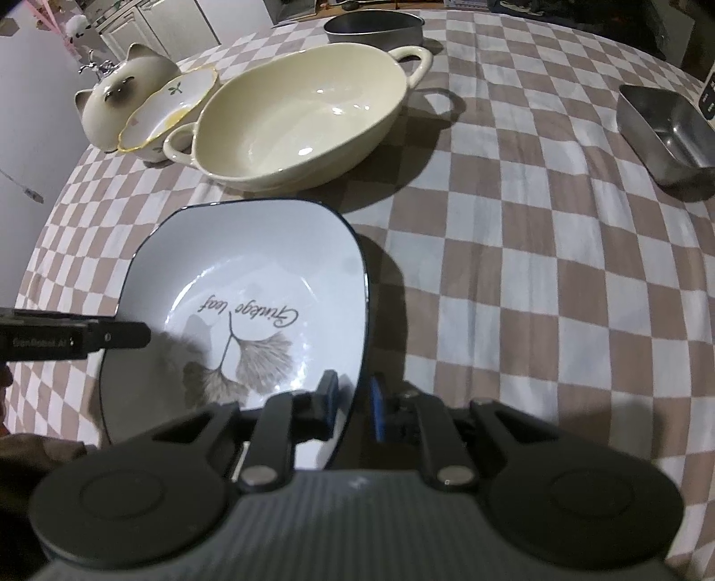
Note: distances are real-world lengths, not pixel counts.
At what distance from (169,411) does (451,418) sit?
0.186 m

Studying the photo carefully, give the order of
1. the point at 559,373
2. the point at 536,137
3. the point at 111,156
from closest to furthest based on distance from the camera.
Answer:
the point at 559,373 → the point at 536,137 → the point at 111,156

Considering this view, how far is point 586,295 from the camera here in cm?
17.6

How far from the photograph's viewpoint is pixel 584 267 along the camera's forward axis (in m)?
0.183

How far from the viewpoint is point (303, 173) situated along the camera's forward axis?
7.86 inches

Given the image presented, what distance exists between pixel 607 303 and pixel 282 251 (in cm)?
21.8

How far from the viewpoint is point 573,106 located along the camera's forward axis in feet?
0.756

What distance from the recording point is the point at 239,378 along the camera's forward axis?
0.660 feet

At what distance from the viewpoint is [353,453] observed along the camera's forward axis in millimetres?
174

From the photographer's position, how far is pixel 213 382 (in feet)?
0.664

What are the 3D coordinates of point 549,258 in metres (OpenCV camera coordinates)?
(0.125, -0.029, 0.190)

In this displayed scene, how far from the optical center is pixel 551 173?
211 millimetres

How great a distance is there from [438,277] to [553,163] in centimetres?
14.3

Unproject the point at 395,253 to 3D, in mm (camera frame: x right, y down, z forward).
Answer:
(25, -33, 212)

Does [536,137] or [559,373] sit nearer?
[559,373]

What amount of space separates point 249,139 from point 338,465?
287 millimetres

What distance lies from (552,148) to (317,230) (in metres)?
0.205

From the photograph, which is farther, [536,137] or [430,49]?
[430,49]

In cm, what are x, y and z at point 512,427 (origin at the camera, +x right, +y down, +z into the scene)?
(4.0, 3.2, 7.4)

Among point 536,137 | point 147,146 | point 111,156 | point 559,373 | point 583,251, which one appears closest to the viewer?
point 559,373

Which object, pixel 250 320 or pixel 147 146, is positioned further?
pixel 147 146

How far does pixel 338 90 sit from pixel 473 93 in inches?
5.04

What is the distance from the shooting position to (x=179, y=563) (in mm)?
31
